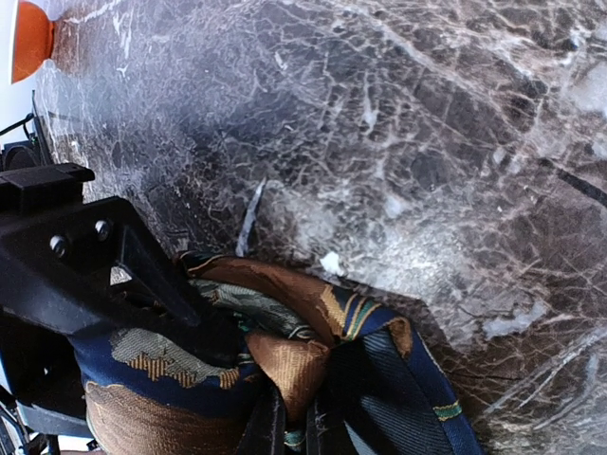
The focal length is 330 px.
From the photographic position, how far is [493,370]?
6.1cm

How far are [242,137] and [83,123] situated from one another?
198 mm

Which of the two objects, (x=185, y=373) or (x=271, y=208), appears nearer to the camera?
(x=185, y=373)

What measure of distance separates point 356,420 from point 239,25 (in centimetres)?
12.1

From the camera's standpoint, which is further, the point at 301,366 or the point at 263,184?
the point at 263,184

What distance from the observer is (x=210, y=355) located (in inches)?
3.15

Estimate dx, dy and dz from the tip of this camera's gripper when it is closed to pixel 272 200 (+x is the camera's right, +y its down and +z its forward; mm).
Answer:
(-7, -60, 1)

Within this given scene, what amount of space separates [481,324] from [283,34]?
0.290 feet

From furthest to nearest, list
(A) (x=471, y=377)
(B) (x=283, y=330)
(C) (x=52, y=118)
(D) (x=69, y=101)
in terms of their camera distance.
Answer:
(C) (x=52, y=118)
(D) (x=69, y=101)
(B) (x=283, y=330)
(A) (x=471, y=377)

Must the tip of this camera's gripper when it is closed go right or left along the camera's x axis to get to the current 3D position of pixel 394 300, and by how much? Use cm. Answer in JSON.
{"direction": "right", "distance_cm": 2.4}

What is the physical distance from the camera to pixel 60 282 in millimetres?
72

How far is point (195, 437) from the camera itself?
2.74 inches

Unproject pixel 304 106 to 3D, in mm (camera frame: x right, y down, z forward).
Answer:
(3, -31, 80)

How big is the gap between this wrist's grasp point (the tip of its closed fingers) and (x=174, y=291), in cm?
5.1

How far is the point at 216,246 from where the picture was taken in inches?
4.71

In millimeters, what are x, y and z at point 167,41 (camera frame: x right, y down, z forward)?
(-54, -79, 115)

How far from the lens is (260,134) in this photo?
92mm

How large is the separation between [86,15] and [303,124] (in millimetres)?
246

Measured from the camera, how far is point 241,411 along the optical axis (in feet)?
0.250

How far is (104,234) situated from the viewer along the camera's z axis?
4.03 inches

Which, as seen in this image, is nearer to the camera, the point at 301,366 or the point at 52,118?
the point at 301,366

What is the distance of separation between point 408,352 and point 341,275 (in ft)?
0.088

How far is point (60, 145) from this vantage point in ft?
0.976

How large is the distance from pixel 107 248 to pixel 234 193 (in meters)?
0.052

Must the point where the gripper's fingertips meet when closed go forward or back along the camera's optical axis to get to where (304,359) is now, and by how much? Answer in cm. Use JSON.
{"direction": "back", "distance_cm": 2.0}

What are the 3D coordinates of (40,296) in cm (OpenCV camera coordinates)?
(-6.8, 1.8, 6.7)

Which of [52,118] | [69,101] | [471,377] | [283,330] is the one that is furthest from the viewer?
[52,118]
